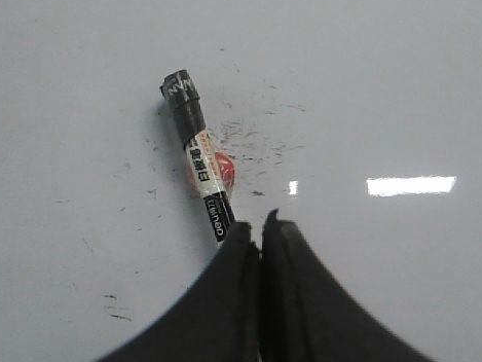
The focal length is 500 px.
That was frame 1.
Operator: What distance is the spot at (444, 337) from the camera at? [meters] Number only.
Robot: 0.316
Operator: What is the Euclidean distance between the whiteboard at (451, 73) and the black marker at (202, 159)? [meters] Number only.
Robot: 0.178
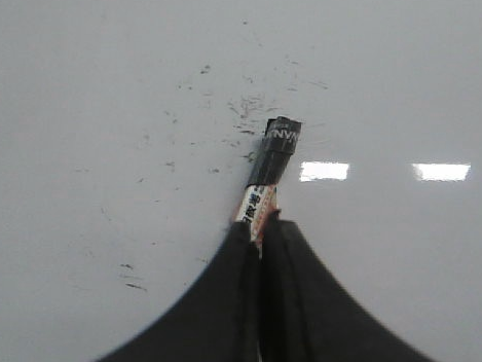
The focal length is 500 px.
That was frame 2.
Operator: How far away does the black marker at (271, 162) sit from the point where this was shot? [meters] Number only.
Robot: 0.288
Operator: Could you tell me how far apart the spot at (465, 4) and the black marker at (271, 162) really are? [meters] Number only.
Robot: 0.171
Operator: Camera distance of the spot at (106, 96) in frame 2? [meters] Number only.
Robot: 0.331
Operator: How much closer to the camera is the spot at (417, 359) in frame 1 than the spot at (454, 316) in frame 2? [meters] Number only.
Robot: 0.245
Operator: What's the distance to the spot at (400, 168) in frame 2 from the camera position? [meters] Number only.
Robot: 0.319
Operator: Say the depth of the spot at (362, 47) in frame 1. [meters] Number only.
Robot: 0.334
